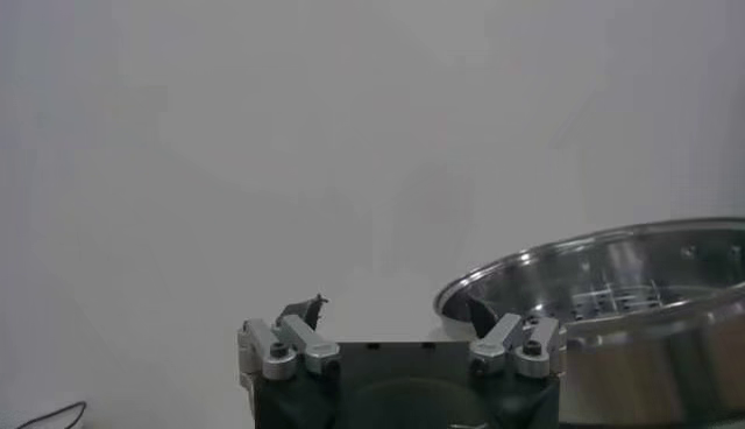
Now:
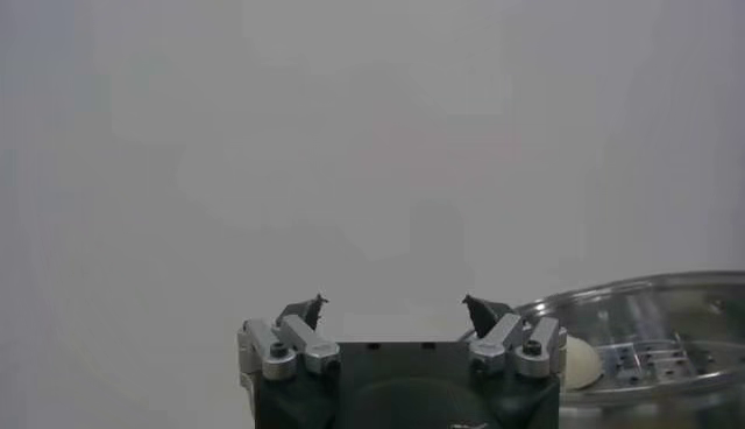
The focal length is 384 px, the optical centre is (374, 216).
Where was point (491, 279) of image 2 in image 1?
[478, 233]
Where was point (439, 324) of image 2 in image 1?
[427, 278]
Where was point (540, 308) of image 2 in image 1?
[525, 258]
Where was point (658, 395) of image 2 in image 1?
[628, 324]
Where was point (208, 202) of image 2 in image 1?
[194, 159]
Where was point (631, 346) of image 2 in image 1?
[609, 293]
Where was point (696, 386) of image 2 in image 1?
[663, 315]
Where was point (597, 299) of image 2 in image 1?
[580, 248]
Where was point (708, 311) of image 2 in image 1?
[682, 257]
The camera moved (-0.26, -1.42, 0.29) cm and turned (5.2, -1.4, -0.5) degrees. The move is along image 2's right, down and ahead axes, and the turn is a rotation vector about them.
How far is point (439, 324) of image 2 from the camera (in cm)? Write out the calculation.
Match in image 1: (427, 278)
Lens distortion: small
Without the rotation = (427, 278) rotated by (-5.2, 1.4, 0.5) degrees = (437, 315)
Shift in y = 315 − 324 = -9 px, too small to triangulate
Estimated depth ≈ 63.7 cm
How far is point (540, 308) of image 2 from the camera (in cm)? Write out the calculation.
Match in image 1: (525, 258)
Lens distortion: small
Without the rotation = (525, 258) rotated by (-5.2, 1.4, 0.5) degrees = (538, 296)
Shift in y = 296 − 308 = -12 px
Pixels from centre = 296 − 216 = 80 px
Depth = (focal length × move down − pixels from centre × move ahead) ÷ shift = (384 × (-1.42) − 80 × 0.29) ÷ (-12) = (-545.28 − 23.2) ÷ (-12) = -568.48 ÷ (-12) = 47.4 cm
